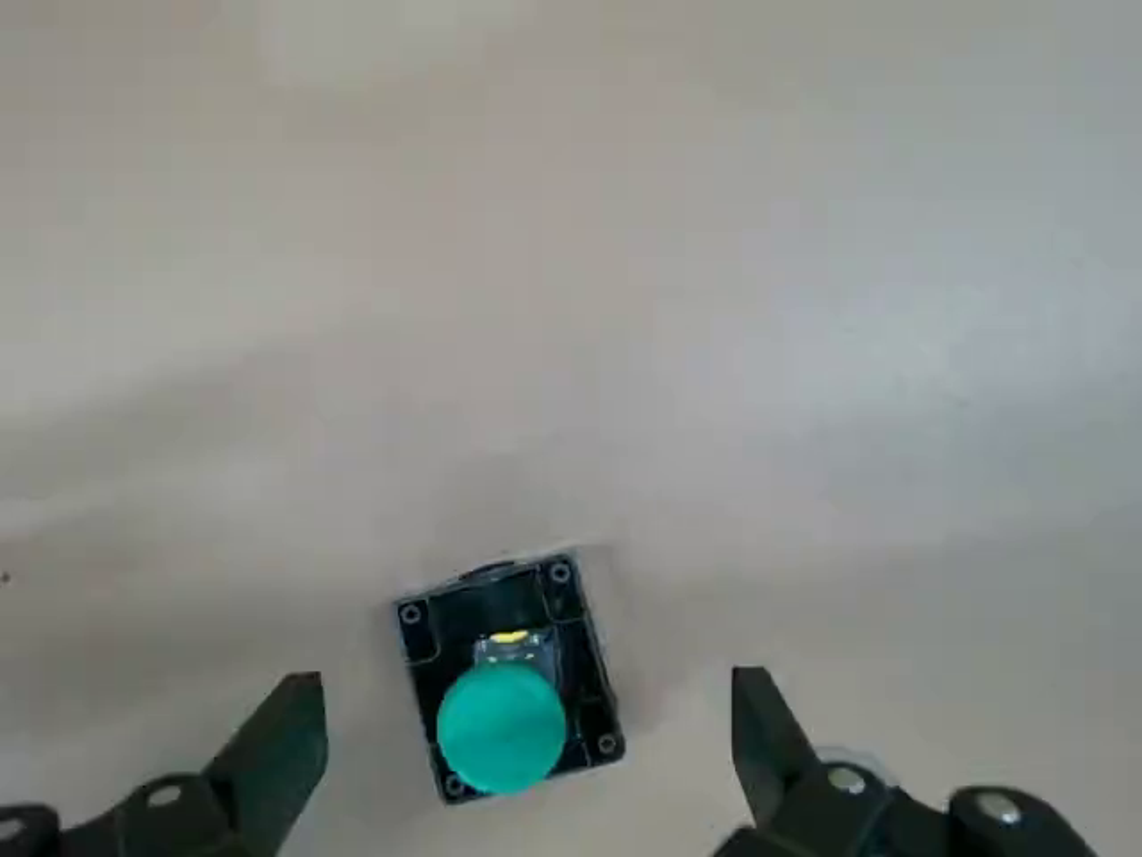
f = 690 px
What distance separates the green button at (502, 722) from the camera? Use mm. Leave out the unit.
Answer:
220
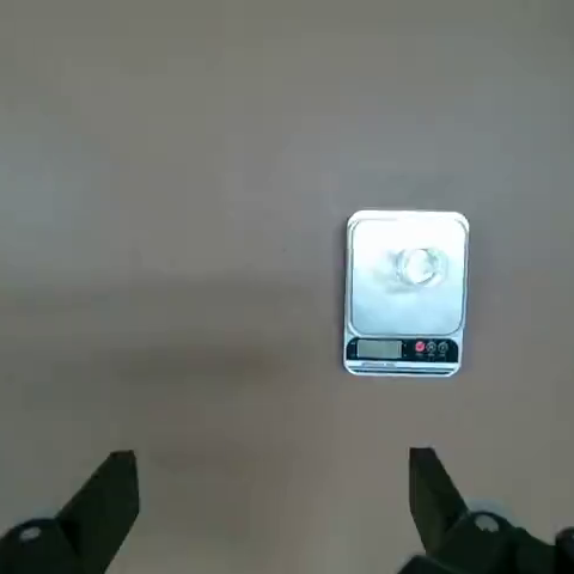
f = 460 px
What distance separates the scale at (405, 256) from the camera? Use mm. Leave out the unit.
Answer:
551
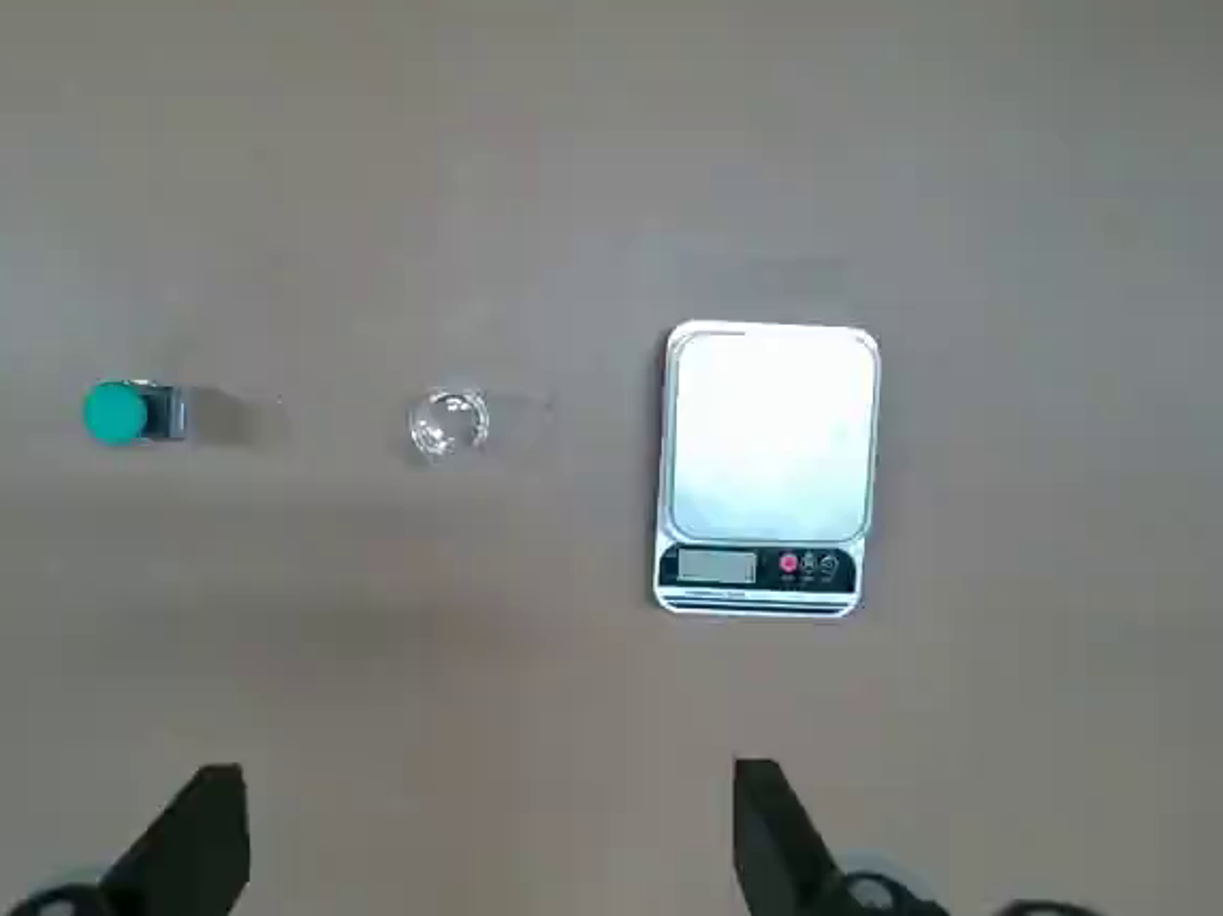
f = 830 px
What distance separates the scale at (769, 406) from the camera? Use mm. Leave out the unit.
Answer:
556
